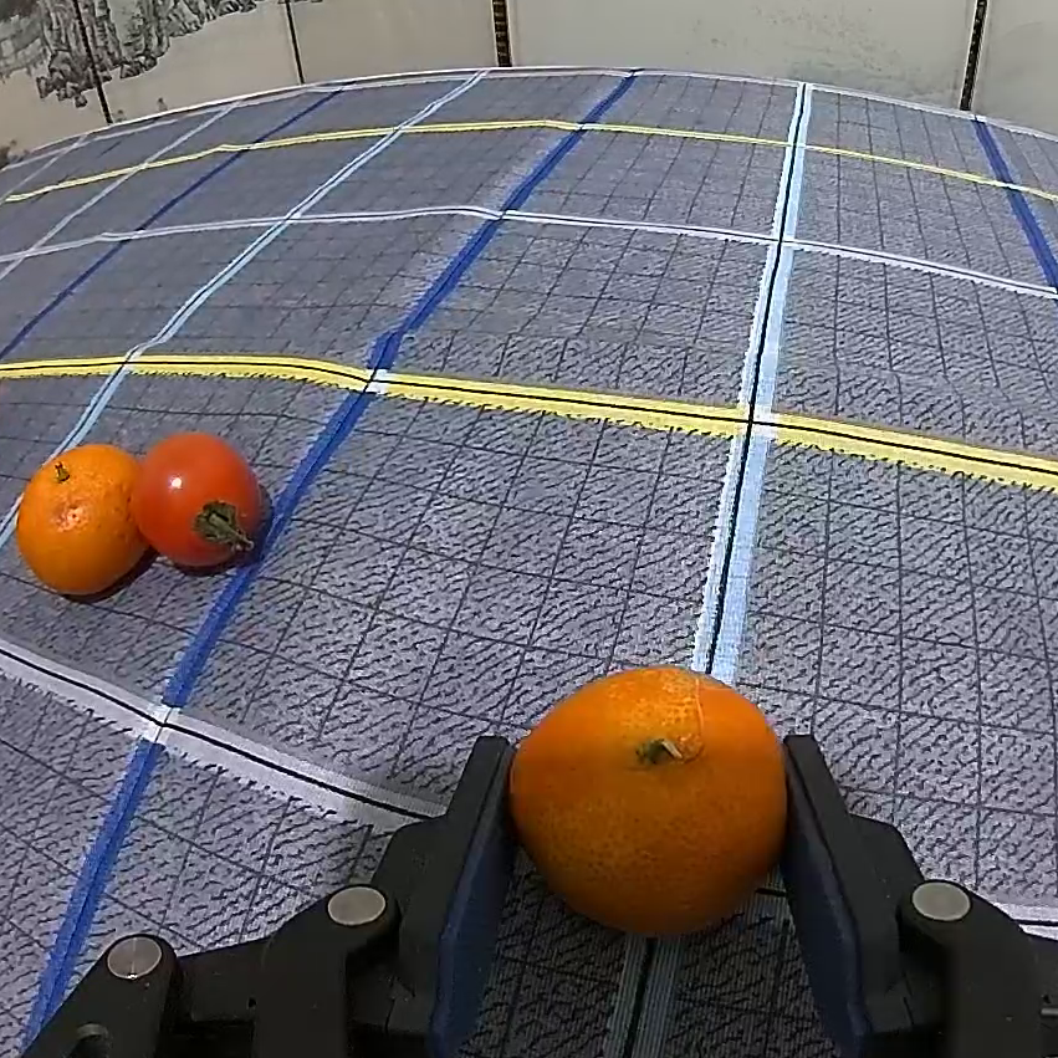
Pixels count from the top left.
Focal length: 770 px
Trimming the image from the top edge downward, which of the orange at (648,782) or the red tomato at (199,501) stays visible longer?
Options: the orange | the red tomato
=> the orange
If the red tomato at (199,501) rolls and bumps the orange at (648,782), does the orange at (648,782) get pushed left or right as the camera sees it?
Options: left | right
=> right
Which direction, right or left, should a viewer glance to move from the red tomato at (199,501) over to the orange at (648,782) in this picture?
Options: right | left
=> right
If the two objects were slid sideways until they lined up along the camera's line of sight, which would be blocked from view, the orange at (648,782) or the red tomato at (199,501)?
Options: the orange | the red tomato
=> the red tomato
Working up from the photo's lower edge, would the orange at (648,782) be met later than the red tomato at (199,501)?
Options: no | yes
=> no
